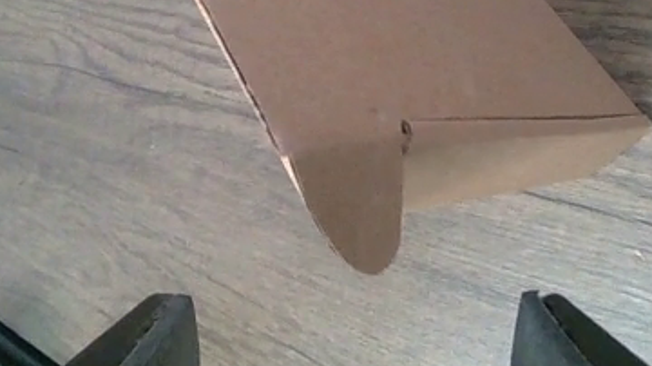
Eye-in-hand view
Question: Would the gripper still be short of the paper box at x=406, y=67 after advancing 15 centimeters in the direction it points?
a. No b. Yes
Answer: a.

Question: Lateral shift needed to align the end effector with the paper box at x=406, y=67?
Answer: 1.1 centimeters right

